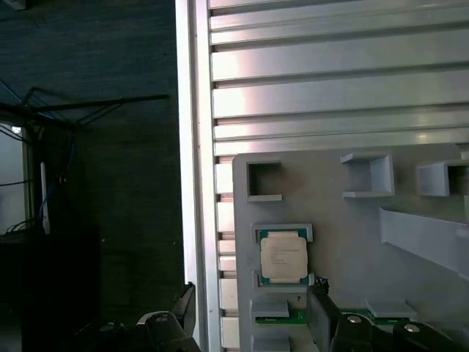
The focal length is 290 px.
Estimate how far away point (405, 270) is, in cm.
27.4
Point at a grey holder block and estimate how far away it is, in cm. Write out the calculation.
Pixel: (442, 179)
Edge pixels: (442, 160), (442, 196)
Apparent size = 196 - 160 = 36 px
Real size ≈ 2.9 cm
Distance = focal length × real size / apparent size = 290 × 2.9 / 36 = 23.4 cm
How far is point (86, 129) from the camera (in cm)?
123.6
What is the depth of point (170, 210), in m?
1.17
